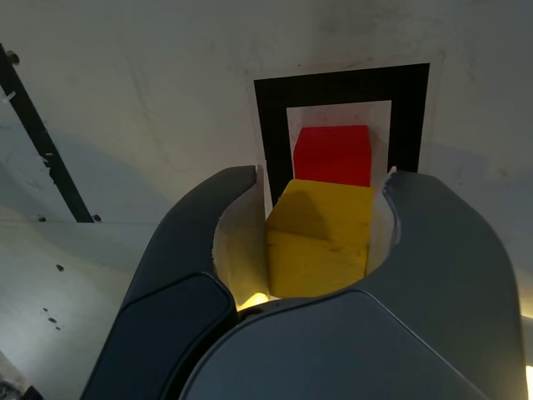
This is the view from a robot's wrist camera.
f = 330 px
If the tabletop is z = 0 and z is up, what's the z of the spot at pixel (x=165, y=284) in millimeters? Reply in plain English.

The spot at pixel (x=165, y=284) is 151 millimeters above the tabletop.

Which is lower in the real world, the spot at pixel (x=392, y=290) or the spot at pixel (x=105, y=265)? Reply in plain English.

The one that's lower is the spot at pixel (x=105, y=265).

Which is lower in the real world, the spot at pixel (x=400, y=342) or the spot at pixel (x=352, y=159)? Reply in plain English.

Of the spot at pixel (x=400, y=342) and the spot at pixel (x=352, y=159), the spot at pixel (x=352, y=159) is lower.

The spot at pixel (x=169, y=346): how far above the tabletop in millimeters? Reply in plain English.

Measured up from the tabletop, the spot at pixel (x=169, y=346) is at 165 millimeters.

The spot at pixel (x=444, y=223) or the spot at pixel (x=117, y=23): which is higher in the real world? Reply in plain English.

Of the spot at pixel (x=444, y=223) and the spot at pixel (x=117, y=23), the spot at pixel (x=444, y=223) is higher.

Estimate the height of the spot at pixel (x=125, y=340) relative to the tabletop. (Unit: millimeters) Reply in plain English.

Measured up from the tabletop, the spot at pixel (x=125, y=340) is at 165 millimeters.

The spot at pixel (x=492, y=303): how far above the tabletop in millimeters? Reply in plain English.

Measured up from the tabletop, the spot at pixel (x=492, y=303) is at 149 millimeters.

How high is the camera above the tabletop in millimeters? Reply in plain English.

The lens's height over the tabletop is 197 millimeters.

